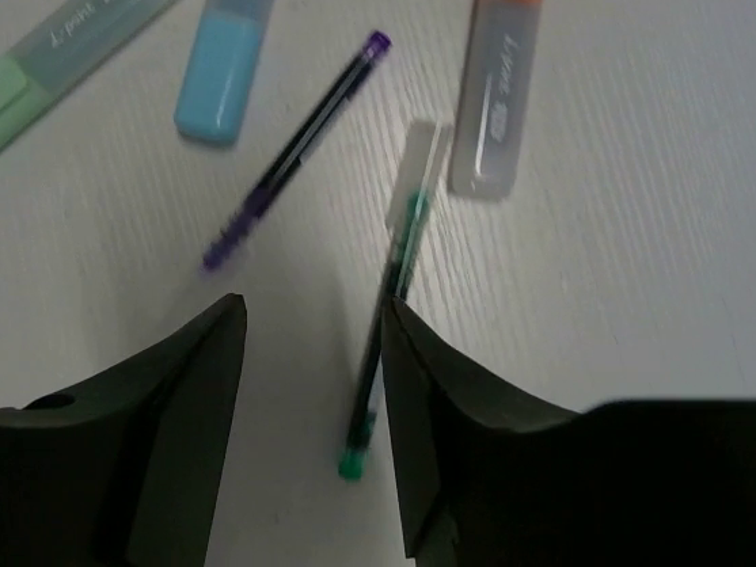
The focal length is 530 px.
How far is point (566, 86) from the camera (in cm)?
21.0
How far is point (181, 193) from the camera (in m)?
0.208
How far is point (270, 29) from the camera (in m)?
0.209
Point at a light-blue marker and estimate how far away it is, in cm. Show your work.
Pixel: (220, 71)
Opposite edges: (202, 16), (264, 32)
Size in the image = √((264 − 202)² + (32 − 16)²) = 64 px
Physical size ≈ 2.3 cm
Distance from the camera = focal length × physical size / size in the image = 530 × 2.3 / 64 = 19.0 cm
